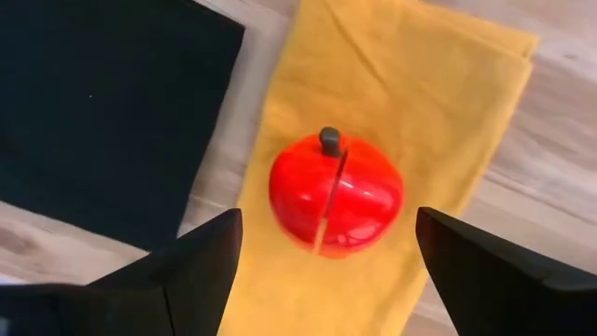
Prompt: To get the tool pointing straight at the black cloth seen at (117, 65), which way do I go and by how much?
1. 98 mm left, 52 mm down 2. 98 mm right, 52 mm down 3. 98 mm left, 52 mm up 4. 98 mm right, 52 mm up
Response: 3. 98 mm left, 52 mm up

Prompt: how far is the black cloth in front of gripper along the direction its pointing
1. 103 mm 2. 53 mm 3. 200 mm 4. 390 mm
Response: 2. 53 mm

Prompt: What's the left-right, up-down, front-back correction to get the jaws on the large red toy fruit?
Response: 2 mm right, 6 mm up, 12 mm forward

